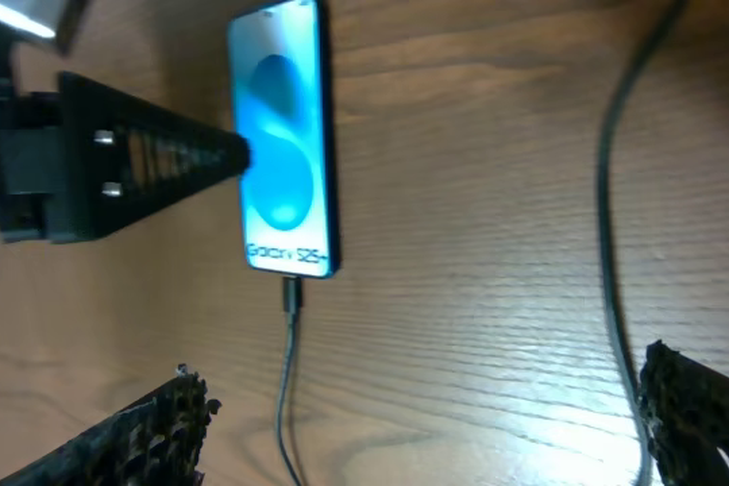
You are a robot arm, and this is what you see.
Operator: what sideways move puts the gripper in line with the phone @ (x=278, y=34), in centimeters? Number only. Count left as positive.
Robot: 7.2
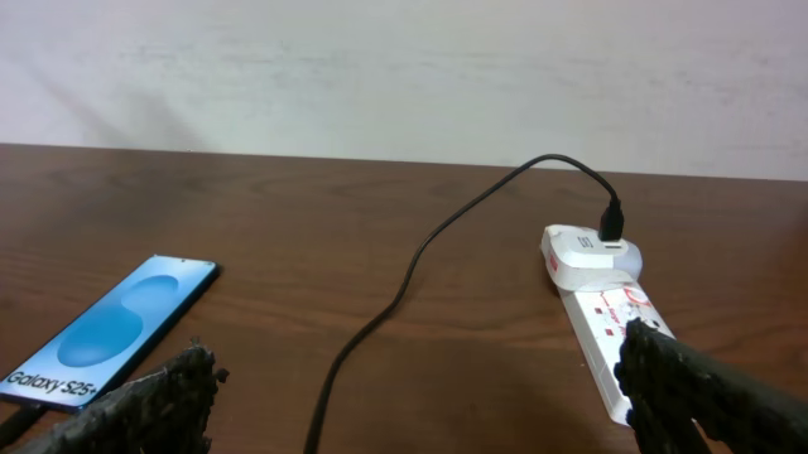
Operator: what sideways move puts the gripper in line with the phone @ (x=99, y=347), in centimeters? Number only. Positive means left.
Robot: 21.8
